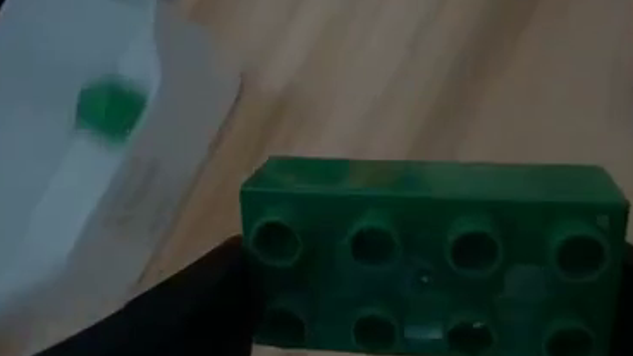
The long green brick at pixel (432,262) sits 0.085 meters from the camera.
From the lens, pixel (367,222) is about 0.084 meters away.
The distance between the lens and pixel (325,67) is 0.319 meters.
The distance from the camera to pixel (525,308) is 0.084 meters.
From where the picture was taken, pixel (436,21) is about 0.289 meters away.
Pixel (556,26) is at a depth of 0.252 meters.
